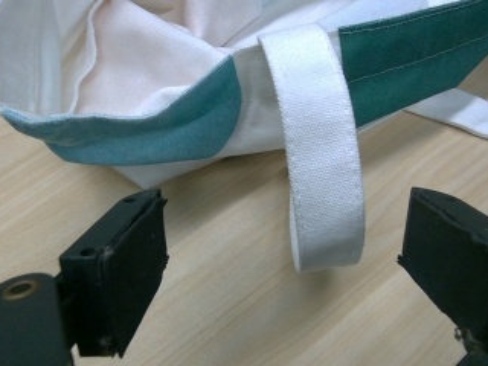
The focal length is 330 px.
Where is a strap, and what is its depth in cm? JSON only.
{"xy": [325, 174], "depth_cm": 10.3}
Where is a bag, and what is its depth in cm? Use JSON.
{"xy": [157, 87], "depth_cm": 17.7}
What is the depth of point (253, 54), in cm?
13.2
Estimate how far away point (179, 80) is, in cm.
17.1
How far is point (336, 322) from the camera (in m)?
0.15
